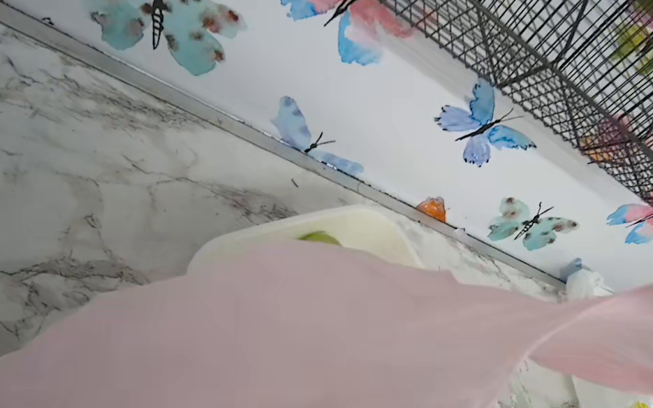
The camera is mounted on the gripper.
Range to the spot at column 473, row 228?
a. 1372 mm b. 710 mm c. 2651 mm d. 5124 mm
b

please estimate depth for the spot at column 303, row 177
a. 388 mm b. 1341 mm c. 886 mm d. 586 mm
d

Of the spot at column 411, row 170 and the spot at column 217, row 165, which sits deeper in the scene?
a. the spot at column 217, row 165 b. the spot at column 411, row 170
b

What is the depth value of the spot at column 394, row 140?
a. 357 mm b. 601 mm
b

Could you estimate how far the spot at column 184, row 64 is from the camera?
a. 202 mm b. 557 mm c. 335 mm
b

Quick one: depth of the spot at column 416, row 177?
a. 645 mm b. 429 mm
a

